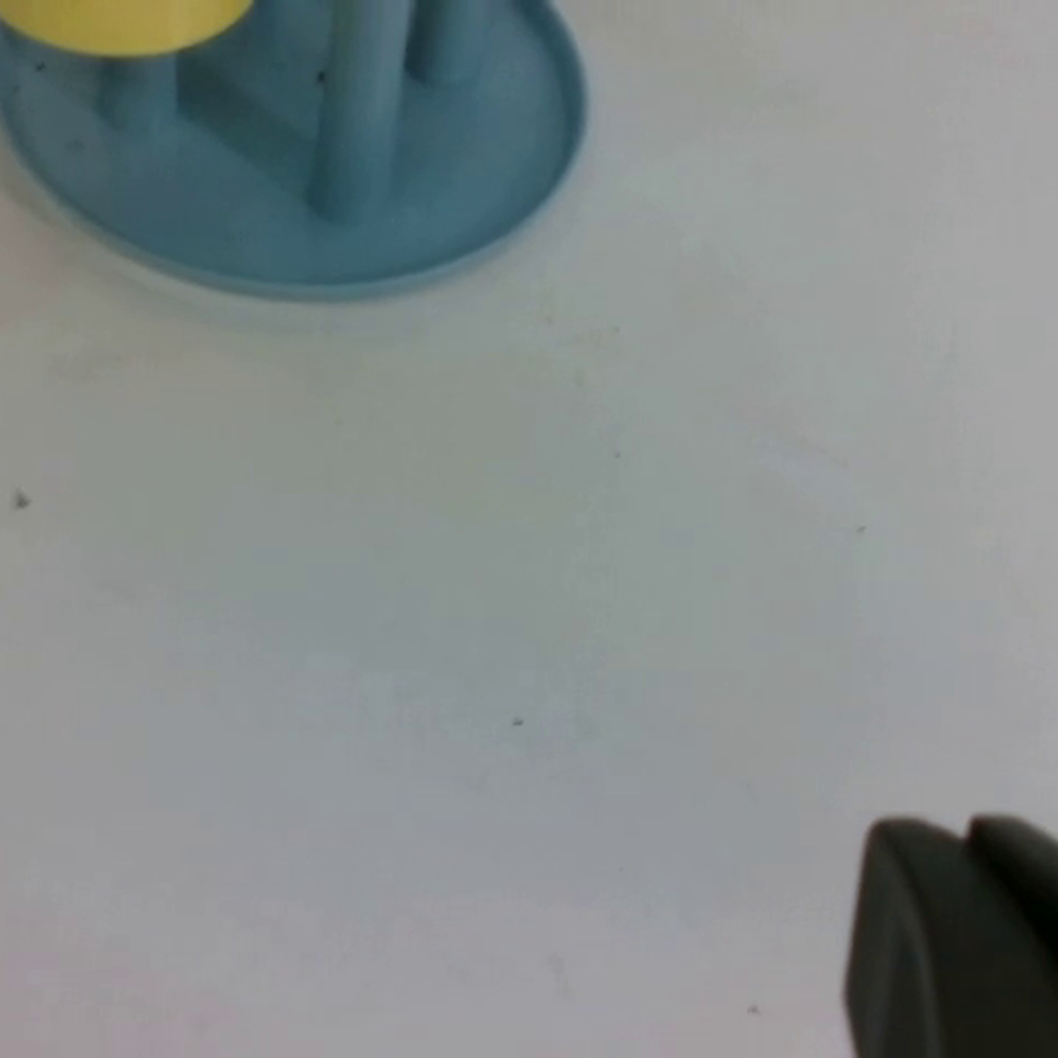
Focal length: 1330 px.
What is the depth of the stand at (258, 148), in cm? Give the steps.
Physical size ~ 17.2 cm
Edge pixels: (14, 148), (576, 148)
Apparent size = 576 - 14 = 562 px
Depth = focal length * physical size / apparent size = 1330 * 17.2 / 562 = 40.7 cm
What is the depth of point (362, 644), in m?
0.335
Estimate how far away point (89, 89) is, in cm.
41.0
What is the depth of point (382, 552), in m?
0.349
